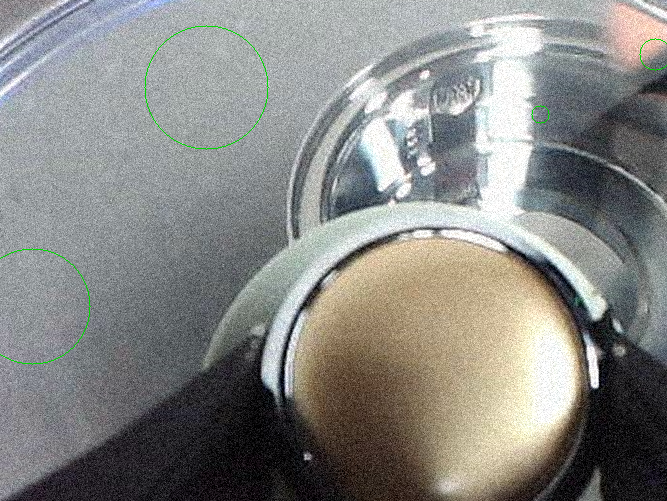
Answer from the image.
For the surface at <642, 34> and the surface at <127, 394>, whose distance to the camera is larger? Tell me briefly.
The surface at <127, 394> is deeper.
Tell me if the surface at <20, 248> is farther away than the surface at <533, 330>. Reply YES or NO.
YES
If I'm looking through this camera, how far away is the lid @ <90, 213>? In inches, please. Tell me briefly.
Depth: 21.0 in.
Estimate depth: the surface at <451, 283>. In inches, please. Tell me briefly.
It's 4.4 in away.
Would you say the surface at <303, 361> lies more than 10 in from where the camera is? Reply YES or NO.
NO
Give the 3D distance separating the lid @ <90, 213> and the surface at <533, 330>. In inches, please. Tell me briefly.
Just about 17.9 in.
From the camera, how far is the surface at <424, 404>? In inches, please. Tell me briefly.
Roughly 4.2 in.
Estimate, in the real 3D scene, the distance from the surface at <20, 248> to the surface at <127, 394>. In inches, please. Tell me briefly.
About 4.3 in, straight-line.
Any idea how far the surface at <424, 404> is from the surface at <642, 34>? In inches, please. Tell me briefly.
It comes to 5.7 in.
